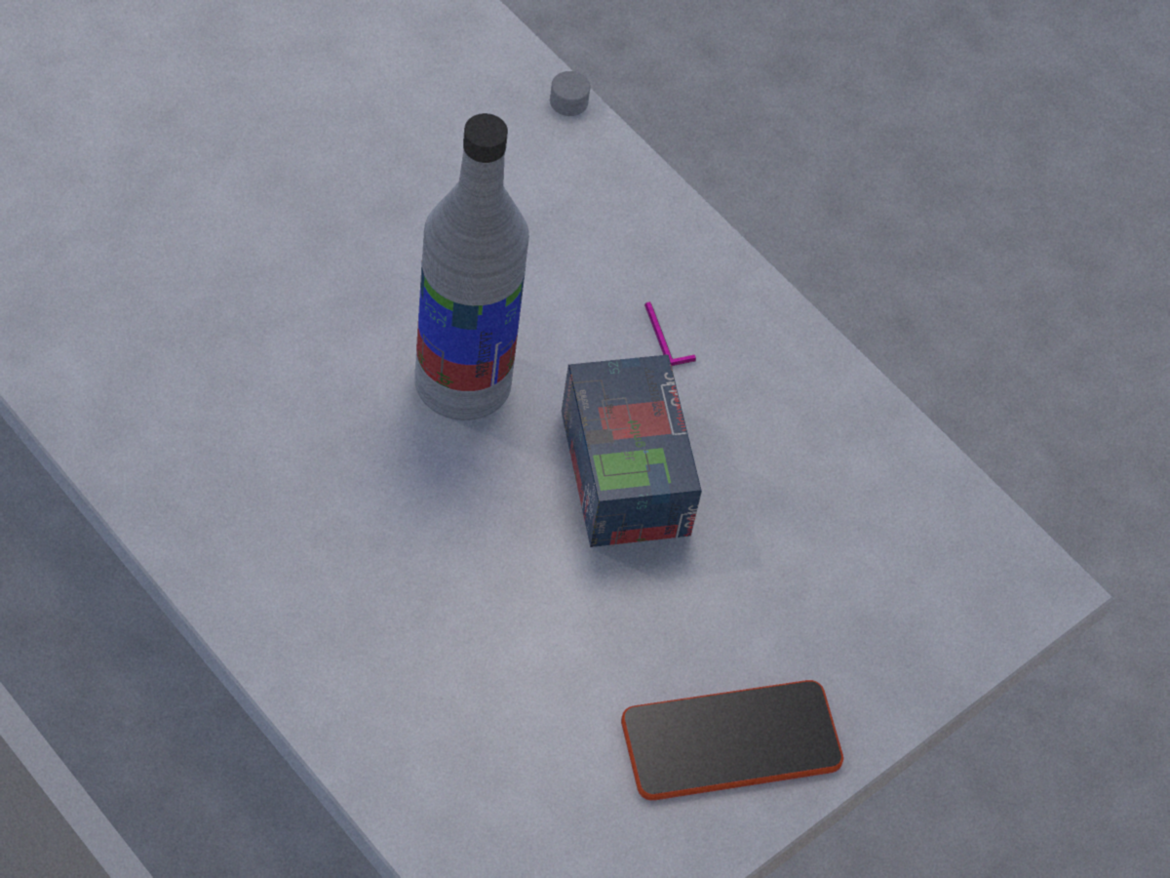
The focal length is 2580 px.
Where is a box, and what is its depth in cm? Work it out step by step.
Position in the image: (630, 451)
Edge pixels: (611, 360), (650, 539)
Size in pixels = √((650 − 611)² + (539 − 360)²) = 183 px
Actual size ≈ 13.9 cm
Depth = focal length × actual size / size in pixels = 2580 × 13.9 / 183 = 196.0 cm
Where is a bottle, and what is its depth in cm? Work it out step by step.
Position in the image: (472, 283)
Edge pixels: (422, 261), (525, 272)
Size in pixels = √((525 − 422)² + (272 − 261)²) = 104 px
Actual size ≈ 7.5 cm
Depth = focal length × actual size / size in pixels = 2580 × 7.5 / 104 = 186.1 cm
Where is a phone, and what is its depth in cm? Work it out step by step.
Position in the image: (731, 739)
Edge pixels: (629, 755), (834, 723)
Size in pixels = √((834 − 629)² + (755 − 723)²) = 207 px
Actual size ≈ 15.3 cm
Depth = focal length × actual size / size in pixels = 2580 × 15.3 / 207 = 190.7 cm
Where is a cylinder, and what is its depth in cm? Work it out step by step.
Position in the image: (569, 93)
Edge pixels: (567, 115), (572, 71)
Size in pixels = √((572 − 567)² + (115 − 71)²) = 44 px
Actual size ≈ 3.8 cm
Depth = focal length × actual size / size in pixels = 2580 × 3.8 / 44 = 222.8 cm
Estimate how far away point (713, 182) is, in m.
3.150
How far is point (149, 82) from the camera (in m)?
2.152
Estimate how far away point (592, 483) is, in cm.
190.4
